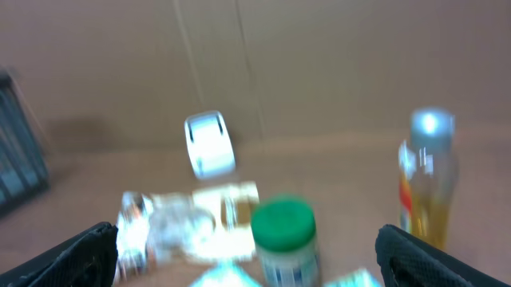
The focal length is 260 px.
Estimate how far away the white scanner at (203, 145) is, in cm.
53.2
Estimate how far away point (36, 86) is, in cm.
77.2
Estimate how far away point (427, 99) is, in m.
0.533
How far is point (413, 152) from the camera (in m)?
0.231
